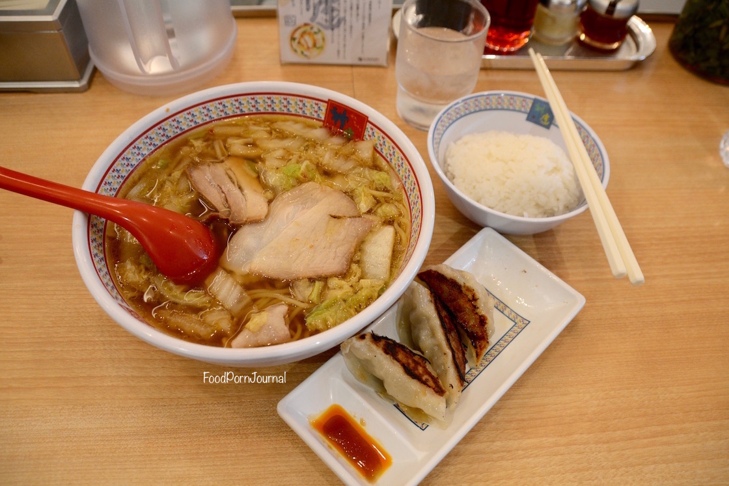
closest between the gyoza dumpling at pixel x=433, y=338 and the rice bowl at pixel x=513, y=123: the gyoza dumpling
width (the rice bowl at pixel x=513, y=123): 10.3 centimeters
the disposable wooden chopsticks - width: 1.2 centimeters
